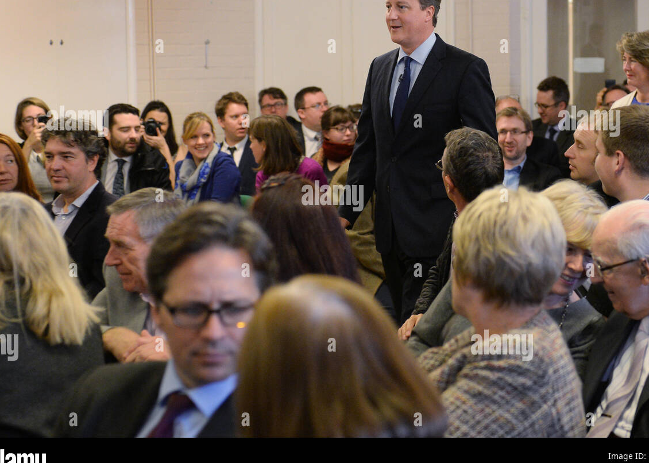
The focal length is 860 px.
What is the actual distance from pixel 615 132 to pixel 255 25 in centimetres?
482

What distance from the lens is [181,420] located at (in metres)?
1.44

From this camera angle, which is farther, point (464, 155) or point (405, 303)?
point (405, 303)

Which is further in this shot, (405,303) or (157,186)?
(157,186)

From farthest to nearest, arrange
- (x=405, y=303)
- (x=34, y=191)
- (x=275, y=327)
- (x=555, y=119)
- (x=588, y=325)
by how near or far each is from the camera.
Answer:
1. (x=555, y=119)
2. (x=34, y=191)
3. (x=405, y=303)
4. (x=588, y=325)
5. (x=275, y=327)

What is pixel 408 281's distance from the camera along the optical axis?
3.49m

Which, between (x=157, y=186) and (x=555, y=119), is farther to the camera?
(x=555, y=119)

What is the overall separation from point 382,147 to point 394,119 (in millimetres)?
130

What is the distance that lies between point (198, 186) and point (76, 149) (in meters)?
1.56

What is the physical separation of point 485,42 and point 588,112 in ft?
3.24

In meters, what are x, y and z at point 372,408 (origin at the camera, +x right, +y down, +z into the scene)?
(0.06, 0.22, 1.09)

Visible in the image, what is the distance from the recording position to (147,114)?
6547mm

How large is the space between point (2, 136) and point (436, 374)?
9.94 ft

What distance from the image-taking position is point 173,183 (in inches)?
231

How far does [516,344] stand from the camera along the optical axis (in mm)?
1591

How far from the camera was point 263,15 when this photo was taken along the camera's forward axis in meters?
7.20

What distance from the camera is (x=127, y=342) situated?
7.70 feet

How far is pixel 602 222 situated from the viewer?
217 centimetres

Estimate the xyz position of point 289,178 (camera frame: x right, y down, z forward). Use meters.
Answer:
(-0.10, -0.14, 2.32)

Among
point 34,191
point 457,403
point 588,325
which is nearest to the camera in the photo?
point 457,403

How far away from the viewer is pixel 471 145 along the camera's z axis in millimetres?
2885

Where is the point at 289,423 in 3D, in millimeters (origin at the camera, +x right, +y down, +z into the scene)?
(-45, 244, 1096)

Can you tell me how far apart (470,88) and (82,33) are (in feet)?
13.3
